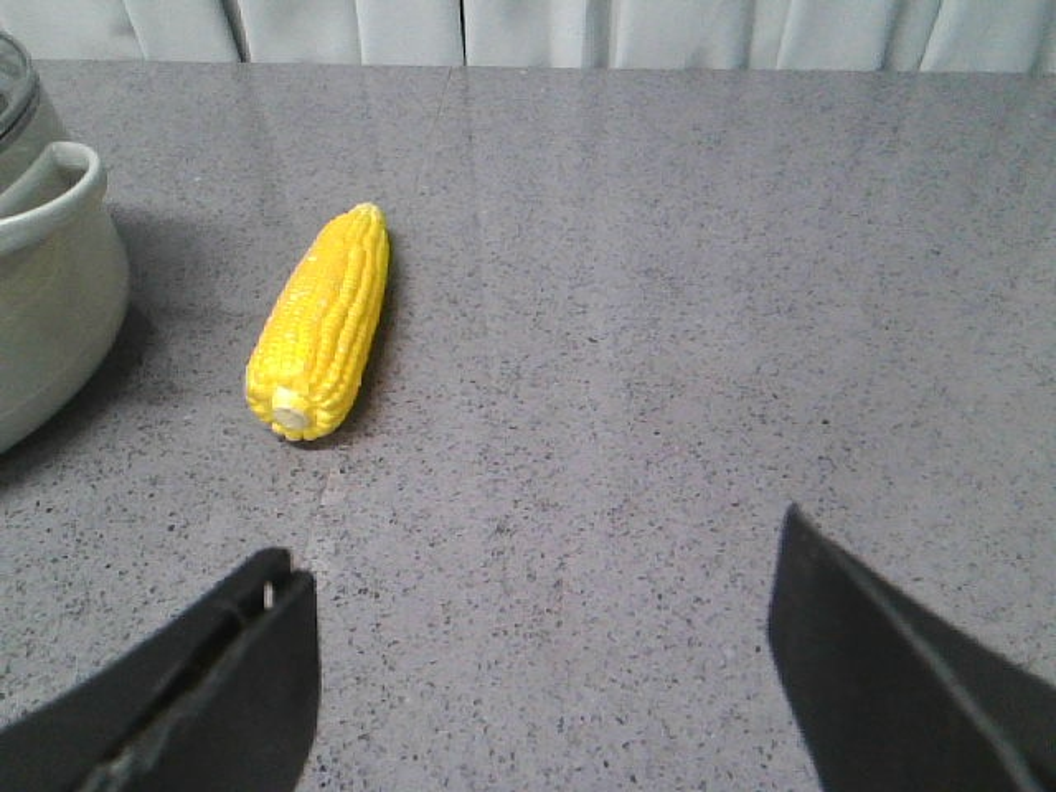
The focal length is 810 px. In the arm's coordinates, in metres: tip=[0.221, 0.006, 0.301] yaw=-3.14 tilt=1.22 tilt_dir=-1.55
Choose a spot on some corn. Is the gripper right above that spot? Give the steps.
Corn: pixel (306, 367)
Going straight down, the gripper lands: below the image
Gap right in the image ~ -0.111 m
Gap up in the image ~ 0.216 m
Image right, in the arm's axes = (cos(yaw), sin(yaw)) = (cos(-3.14), sin(-3.14)) = (-1.000, -0.002)
Image up, in the arm's axes = (-sin(yaw), cos(yaw)) = (0.002, -1.000)
Move = gap right * image right + gap up * image up = -0.111 * (-1.000, -0.002) + 0.216 * (0.002, -1.000) = (0.111, -0.216) m
New position = tip + move = (0.221, 0.006) + (0.111, -0.216) = (0.332, -0.210) m
Distance to move = sqrt(0.111**2 + (-0.216)**2) = 0.243 m
Lined up (within 0.02 m)? 0.243 >= 0.02, so no
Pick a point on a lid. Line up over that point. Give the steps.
Lid: pixel (23, 83)
Going straight down, the gripper lands: below the image
Gap right in the image ~ -0.229 m
Gap up in the image ~ 0.294 m
Image right, in the arm's axes = (cos(yaw), sin(yaw)) = (cos(-3.14), sin(-3.14)) = (-1.000, -0.002)
Image up, in the arm's axes = (-sin(yaw), cos(yaw)) = (0.002, -1.000)
Move = gap right * image right + gap up * image up = -0.229 * (-1.000, -0.002) + 0.294 * (0.002, -1.000) = (0.230, -0.294) m
New position = tip + move = (0.221, 0.006) + (0.230, -0.294) = (0.451, -0.288) m
Distance to move = sqrt(0.230**2 + (-0.294)**2) = 0.373 m
Already lined up (within 0.02 m)? 0.373 >= 0.02, so no
